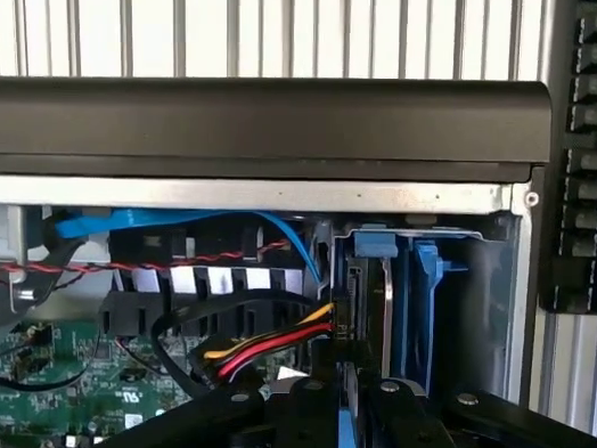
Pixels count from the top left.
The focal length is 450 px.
Let me know the depth of the surface at (103, 125). (Unit: cm)
16.4
Which is closer to the camera if you compare the surface at (537, 99) and the surface at (497, 326)?
surface at (537, 99)
Is the surface at (97, 185) less than 9 cm away from where the picture was taken?
no
nearer the camera? the surface at (471, 14) or the surface at (218, 212)
surface at (218, 212)
the camera and the surface at (286, 96) more than 10 cm apart?
yes
Measure the straight-line distance from the surface at (537, 99) to the surface at (497, 326). (Unit: cm)
9.3
How far is the surface at (97, 185) located from the surface at (218, 212) in cm?
4.7
